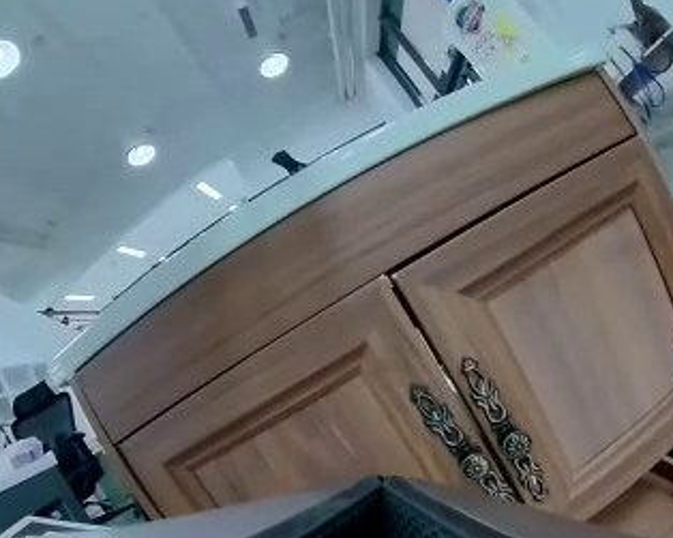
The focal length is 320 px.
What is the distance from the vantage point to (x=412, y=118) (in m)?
0.238

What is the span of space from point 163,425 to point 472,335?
253 mm

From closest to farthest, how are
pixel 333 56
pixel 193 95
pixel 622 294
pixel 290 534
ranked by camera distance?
pixel 290 534 < pixel 622 294 < pixel 193 95 < pixel 333 56

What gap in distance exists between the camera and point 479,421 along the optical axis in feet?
0.668

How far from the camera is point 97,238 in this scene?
578.9 cm

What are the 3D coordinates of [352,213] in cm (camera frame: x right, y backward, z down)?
(1.1, -23.6, -4.0)

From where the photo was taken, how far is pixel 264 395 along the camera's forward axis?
227mm

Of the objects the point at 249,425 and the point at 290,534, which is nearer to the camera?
the point at 290,534

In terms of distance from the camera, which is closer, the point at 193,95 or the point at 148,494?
the point at 148,494

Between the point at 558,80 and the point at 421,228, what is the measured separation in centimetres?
19.1

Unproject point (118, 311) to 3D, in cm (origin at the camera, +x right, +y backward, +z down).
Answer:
(-18.0, -24.8, 3.0)

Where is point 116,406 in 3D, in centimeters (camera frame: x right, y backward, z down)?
(-19.0, -23.9, 10.8)

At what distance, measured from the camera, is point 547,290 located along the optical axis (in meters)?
0.219

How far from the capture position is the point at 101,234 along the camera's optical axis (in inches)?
228.57

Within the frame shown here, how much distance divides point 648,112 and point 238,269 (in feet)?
6.769

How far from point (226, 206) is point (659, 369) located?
6.404 meters

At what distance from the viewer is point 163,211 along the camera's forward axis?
589.4 centimetres

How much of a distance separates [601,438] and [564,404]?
0.056m

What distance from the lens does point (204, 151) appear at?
592.8 cm

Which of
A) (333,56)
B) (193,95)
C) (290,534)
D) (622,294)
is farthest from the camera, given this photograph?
(333,56)

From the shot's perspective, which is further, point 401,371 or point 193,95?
point 193,95

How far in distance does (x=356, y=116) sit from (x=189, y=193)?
339.9 centimetres

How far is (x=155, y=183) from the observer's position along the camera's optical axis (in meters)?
5.736
